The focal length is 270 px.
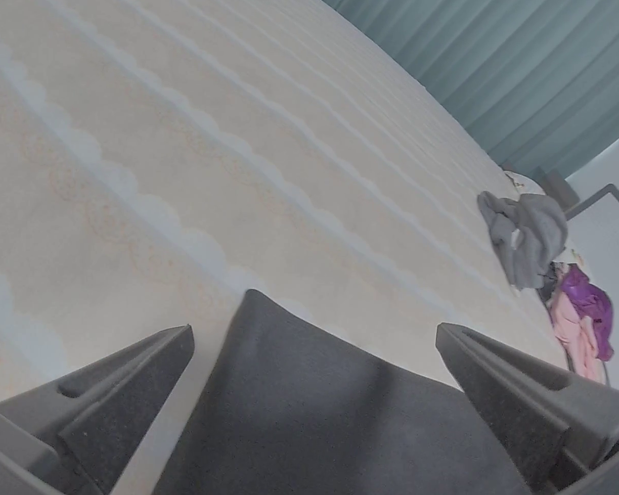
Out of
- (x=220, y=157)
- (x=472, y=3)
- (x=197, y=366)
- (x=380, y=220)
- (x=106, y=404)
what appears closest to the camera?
(x=106, y=404)

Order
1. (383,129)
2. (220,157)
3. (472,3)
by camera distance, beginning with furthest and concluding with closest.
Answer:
(472,3)
(383,129)
(220,157)

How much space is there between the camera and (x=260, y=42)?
0.868 ft

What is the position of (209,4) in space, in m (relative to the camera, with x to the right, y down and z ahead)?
(-0.138, -0.313, 0.246)

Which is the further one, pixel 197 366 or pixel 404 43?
pixel 404 43

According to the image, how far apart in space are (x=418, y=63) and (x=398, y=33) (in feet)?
0.632

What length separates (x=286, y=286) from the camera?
0.143 meters

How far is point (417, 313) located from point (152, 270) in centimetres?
17.8

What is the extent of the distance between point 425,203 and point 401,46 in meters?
1.307

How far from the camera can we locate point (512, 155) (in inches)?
50.10

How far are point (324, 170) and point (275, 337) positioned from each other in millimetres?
141

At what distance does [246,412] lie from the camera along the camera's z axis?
3.74 inches

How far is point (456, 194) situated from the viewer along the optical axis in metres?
0.390

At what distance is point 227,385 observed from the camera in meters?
0.097

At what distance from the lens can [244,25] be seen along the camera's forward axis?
0.267 meters

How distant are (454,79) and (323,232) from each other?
4.866 ft

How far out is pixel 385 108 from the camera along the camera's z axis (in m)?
0.404

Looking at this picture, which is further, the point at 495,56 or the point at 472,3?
the point at 495,56

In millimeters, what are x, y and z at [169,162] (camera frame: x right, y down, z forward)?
(-79, -45, 133)

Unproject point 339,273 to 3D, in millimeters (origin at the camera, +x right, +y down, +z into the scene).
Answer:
(19, 17, 168)

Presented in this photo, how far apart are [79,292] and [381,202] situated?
8.99 inches

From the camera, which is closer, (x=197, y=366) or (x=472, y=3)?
(x=197, y=366)

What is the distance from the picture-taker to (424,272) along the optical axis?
0.226m
